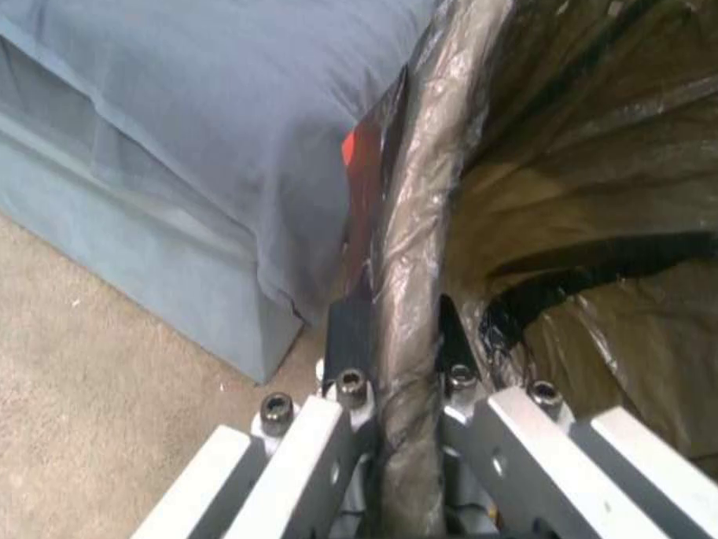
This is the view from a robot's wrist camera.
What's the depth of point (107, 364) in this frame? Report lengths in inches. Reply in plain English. The z-distance from the camera to point (107, 364) is 20.2 in.
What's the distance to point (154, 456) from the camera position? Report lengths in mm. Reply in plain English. The camera is separated from point (154, 456) by 473 mm.
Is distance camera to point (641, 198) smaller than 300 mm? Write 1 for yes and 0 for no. 1
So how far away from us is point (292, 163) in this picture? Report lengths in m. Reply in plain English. The distance between the lens and point (292, 163) is 0.306 m.
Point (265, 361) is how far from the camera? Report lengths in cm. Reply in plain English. The camera sees point (265, 361) at a depth of 50.2 cm.
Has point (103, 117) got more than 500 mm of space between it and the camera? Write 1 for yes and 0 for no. 0
